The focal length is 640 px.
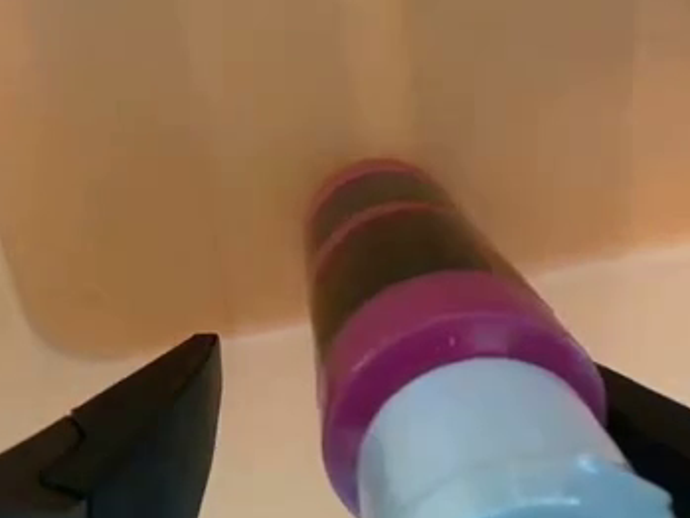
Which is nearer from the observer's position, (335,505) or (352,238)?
(352,238)

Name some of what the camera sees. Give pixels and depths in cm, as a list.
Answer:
- pale cap (445,390): 6.8 cm

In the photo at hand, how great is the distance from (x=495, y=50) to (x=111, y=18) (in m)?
0.079

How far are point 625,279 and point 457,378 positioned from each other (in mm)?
104

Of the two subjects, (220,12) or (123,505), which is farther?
(220,12)

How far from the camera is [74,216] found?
13.9 cm

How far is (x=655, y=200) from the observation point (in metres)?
0.151

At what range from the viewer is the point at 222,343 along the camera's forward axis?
153 mm

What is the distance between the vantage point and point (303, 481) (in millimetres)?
170

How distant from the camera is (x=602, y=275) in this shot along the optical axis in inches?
6.15

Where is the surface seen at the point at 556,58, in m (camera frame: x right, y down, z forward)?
(0.045, -0.042, 0.137)

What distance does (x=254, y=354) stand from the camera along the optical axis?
0.155 metres

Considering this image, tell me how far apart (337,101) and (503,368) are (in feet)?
0.270

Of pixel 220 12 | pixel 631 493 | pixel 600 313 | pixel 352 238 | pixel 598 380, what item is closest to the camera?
pixel 631 493

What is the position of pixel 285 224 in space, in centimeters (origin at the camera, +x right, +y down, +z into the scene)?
(-1.4, -0.8, 14.4)

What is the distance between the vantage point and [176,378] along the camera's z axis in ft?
0.279

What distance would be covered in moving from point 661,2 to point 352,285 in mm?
97

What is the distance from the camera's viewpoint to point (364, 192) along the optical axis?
126mm
